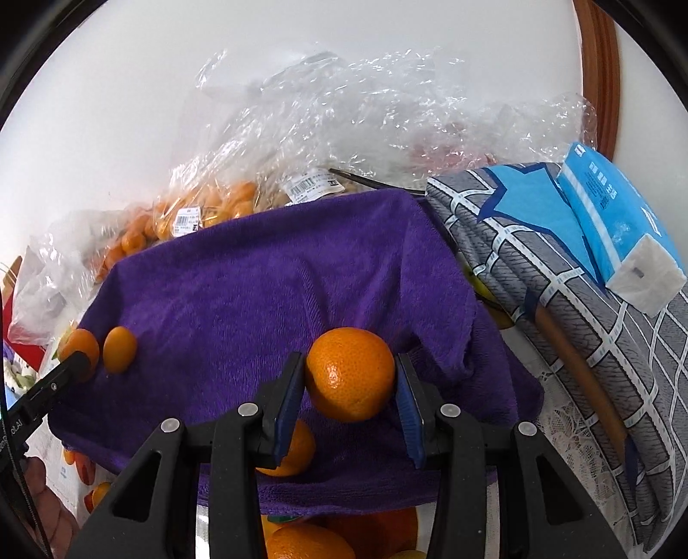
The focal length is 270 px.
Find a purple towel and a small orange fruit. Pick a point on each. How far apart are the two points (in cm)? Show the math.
Purple towel: at (216, 305), depth ≈ 19.4 cm
Small orange fruit: at (349, 363), depth ≈ 10.0 cm
Gap across the image ≈ 10.8 cm
Depth gap = 19.4 − 10.0 = 9.4 cm
Distance = √(gap across the image² + depth gap²) = √(10.8² + 9.4²) = 14.3 cm
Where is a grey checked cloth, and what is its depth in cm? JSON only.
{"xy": [533, 257], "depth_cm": 11.7}
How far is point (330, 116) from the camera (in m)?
0.257
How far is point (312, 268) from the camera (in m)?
0.202
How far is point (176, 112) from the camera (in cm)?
24.9
